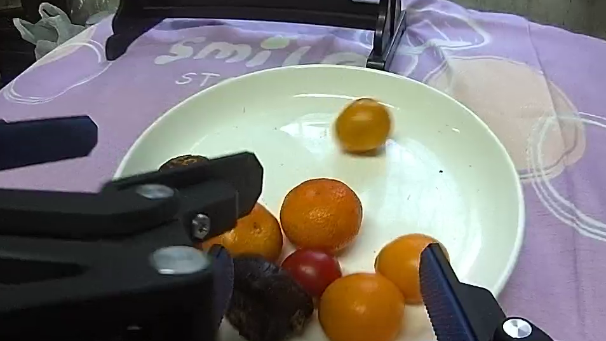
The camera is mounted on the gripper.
### Would the white oval plate at (443,179) be on the left or right hand side of a person facing the camera head-on?
Left.

### In standard image coordinates, where y grows downward, which of the orange-yellow fruit at (397,259) or the small orange fruit at (365,122) has the smaller y value?
The small orange fruit.

